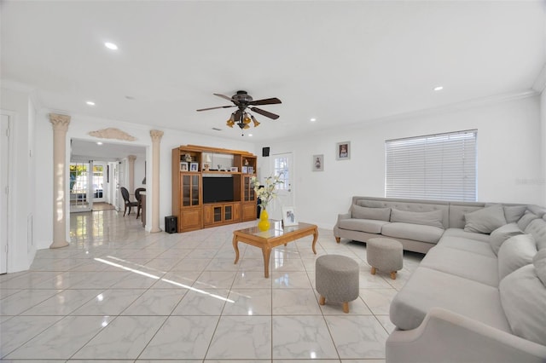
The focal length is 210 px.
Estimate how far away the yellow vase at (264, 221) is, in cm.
318.4
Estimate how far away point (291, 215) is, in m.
3.514
